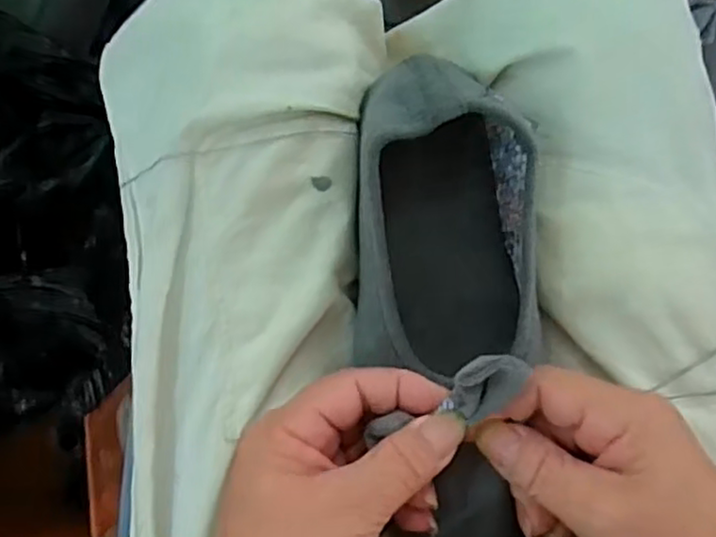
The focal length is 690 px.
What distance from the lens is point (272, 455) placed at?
0.26 metres

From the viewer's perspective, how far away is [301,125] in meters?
0.33

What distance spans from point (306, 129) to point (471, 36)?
10.7 centimetres

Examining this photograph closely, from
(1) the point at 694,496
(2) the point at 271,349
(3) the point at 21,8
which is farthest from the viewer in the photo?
(3) the point at 21,8

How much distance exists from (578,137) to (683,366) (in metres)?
0.12

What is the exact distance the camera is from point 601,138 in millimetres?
331

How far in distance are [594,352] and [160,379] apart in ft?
0.69

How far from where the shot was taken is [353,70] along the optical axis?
349 millimetres

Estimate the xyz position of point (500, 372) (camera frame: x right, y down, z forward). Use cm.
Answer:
(5.6, 4.1, 26.9)

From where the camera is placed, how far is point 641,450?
0.26 meters

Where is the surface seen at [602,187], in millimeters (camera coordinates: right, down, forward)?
(118, -39, 332)

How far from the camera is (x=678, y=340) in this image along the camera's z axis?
0.34 m

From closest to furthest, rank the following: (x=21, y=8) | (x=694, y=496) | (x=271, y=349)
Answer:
(x=694, y=496), (x=271, y=349), (x=21, y=8)

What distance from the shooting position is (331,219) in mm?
334

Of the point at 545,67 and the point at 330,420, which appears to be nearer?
the point at 330,420

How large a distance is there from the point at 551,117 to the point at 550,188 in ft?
0.11

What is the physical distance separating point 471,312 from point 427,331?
0.083ft

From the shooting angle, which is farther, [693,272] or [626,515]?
[693,272]

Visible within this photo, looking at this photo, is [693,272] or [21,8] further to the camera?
[21,8]

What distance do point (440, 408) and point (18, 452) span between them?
21.43 inches

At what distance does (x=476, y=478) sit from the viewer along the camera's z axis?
12.05 inches

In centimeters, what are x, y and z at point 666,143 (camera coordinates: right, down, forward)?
(14.9, -6.0, 33.2)

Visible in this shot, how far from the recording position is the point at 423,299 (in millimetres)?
342
